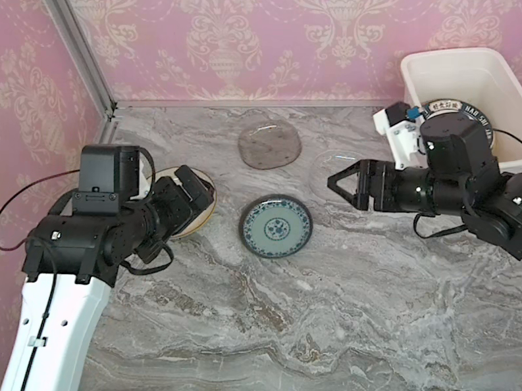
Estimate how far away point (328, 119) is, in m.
1.207
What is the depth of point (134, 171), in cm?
55.7
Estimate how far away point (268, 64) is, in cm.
118.6
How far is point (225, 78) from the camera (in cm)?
121.4
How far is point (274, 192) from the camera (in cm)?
106.4
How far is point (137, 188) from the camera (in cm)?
56.4
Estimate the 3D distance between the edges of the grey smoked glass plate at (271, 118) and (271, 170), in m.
0.132
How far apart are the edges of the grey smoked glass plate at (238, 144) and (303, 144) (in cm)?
15.4
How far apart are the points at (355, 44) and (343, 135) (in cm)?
21.7
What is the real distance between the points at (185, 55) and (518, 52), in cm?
79.3
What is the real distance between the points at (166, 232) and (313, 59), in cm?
65.4
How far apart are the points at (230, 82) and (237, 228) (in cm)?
40.1
